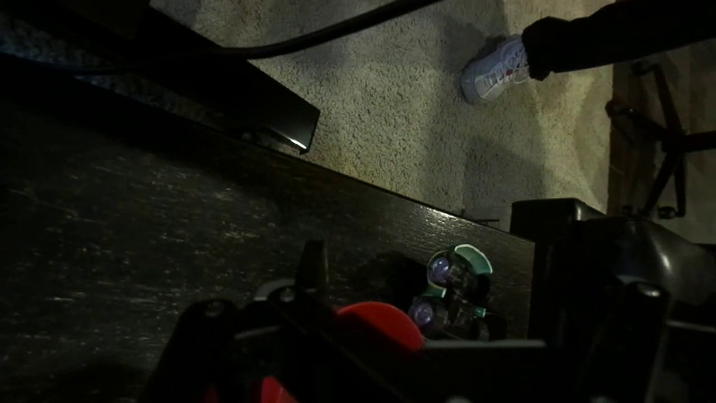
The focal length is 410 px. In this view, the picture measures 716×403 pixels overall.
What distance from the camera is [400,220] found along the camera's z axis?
13.17 inches

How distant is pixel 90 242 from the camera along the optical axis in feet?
0.700

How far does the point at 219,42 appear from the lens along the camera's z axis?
667 mm

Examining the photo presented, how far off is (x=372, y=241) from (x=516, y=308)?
192mm

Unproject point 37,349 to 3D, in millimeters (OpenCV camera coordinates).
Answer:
(-156, 70, 198)

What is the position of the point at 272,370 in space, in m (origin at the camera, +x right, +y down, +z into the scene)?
(-0.025, 0.047, 0.116)

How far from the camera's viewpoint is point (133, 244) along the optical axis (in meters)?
0.225

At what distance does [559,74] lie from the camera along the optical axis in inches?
51.60

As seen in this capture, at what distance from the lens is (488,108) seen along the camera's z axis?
1.076m

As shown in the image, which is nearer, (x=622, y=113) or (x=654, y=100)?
(x=622, y=113)

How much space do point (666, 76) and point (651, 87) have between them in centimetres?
15.0

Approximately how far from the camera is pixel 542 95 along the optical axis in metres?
1.241

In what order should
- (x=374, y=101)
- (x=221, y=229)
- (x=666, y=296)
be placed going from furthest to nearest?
(x=374, y=101) > (x=221, y=229) > (x=666, y=296)

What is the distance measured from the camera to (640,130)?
5.492ft

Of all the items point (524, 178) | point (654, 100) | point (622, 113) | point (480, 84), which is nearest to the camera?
point (480, 84)

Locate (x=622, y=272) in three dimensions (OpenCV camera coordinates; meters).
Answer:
(0.446, 0.116, 0.701)

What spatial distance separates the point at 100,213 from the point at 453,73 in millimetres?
925

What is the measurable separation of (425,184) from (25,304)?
0.782 meters

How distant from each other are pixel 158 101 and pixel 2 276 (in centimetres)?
46.5

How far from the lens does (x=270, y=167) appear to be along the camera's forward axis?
275 mm

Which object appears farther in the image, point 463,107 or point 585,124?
point 585,124

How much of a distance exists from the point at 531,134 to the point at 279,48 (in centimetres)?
105.6

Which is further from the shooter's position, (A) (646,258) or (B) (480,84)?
(B) (480,84)
